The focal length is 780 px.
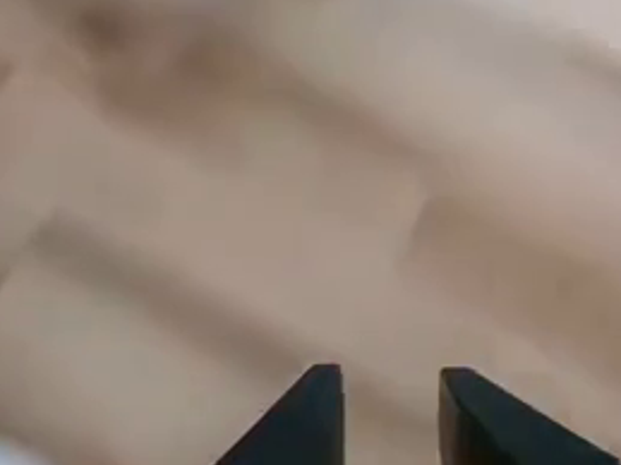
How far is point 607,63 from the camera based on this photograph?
33.6 centimetres

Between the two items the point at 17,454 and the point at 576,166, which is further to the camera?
the point at 576,166

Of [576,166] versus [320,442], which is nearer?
[320,442]

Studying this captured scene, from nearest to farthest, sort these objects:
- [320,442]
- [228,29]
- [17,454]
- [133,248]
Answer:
[320,442] < [17,454] < [133,248] < [228,29]

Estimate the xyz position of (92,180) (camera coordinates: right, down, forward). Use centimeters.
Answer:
(-8.6, -2.0, 31.4)

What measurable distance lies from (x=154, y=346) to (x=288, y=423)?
0.223 meters

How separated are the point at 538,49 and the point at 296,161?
0.382ft

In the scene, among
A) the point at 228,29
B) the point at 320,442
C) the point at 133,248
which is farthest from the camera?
the point at 228,29

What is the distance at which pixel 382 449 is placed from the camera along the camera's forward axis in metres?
0.292

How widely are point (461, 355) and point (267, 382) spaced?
0.076 m

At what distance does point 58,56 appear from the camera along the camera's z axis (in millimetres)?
328

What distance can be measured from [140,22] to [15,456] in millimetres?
180

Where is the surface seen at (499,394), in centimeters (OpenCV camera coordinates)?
(2.4, 2.0, 9.6)

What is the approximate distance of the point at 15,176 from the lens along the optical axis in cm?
31.3

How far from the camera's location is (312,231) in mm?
314

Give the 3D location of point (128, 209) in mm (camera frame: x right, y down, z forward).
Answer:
(-72, -9, 312)

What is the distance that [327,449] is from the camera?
78 mm

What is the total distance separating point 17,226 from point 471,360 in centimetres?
18.4

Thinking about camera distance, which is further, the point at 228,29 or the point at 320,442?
the point at 228,29

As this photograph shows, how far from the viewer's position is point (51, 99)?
0.322 m

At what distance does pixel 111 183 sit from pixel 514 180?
16.3 cm

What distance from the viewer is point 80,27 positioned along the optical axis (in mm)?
331

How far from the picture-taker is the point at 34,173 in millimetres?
314
